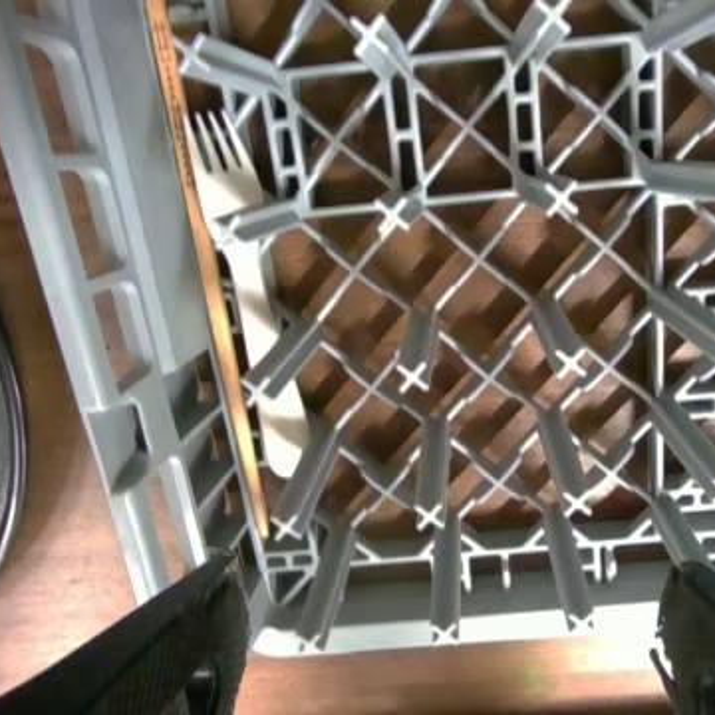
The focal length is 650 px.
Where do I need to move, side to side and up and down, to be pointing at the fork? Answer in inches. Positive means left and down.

[+3.6, -1.0]

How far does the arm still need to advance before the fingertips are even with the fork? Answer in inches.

7.5

